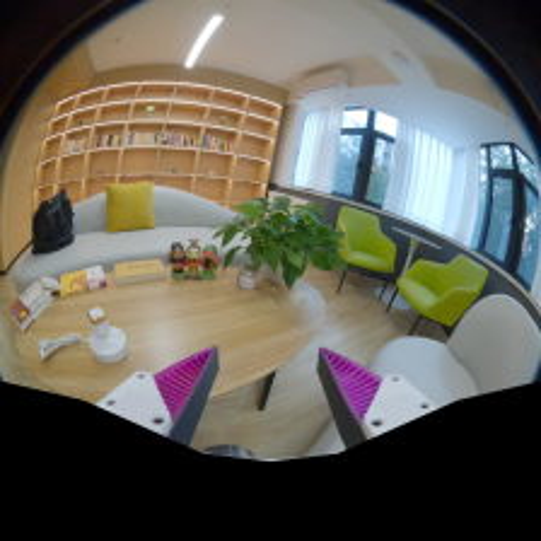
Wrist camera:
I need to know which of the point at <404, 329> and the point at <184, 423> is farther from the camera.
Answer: point at <404, 329>
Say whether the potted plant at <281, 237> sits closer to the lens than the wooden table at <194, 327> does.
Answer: no
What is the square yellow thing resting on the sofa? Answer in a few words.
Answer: A yellow cushion
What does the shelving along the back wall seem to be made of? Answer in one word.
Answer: Wood
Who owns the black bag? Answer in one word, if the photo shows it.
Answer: Unknown
